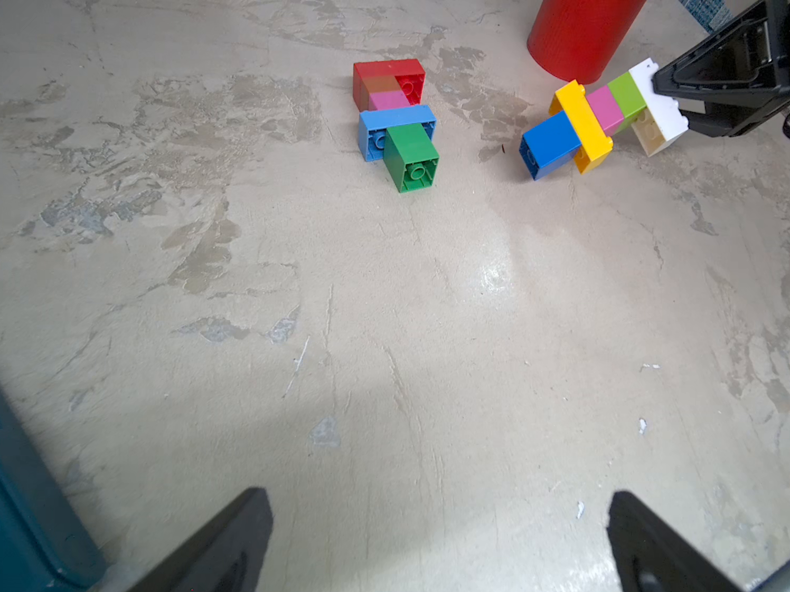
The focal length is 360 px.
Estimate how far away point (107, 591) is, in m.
0.16
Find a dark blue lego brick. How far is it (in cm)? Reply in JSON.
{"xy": [549, 146], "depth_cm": 30.1}
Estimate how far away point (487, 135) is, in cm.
35.7
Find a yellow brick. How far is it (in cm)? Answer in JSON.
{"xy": [570, 97], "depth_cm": 30.0}
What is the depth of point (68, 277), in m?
0.22
